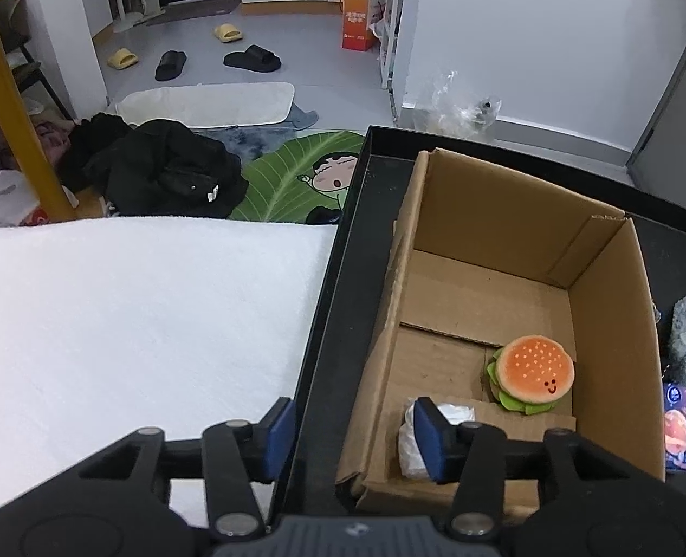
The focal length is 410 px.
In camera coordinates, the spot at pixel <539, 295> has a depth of twenty-eight centimetres.
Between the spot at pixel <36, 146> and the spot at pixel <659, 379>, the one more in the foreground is the spot at pixel <659, 379>.
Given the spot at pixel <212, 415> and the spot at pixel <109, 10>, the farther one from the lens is the spot at pixel <109, 10>.
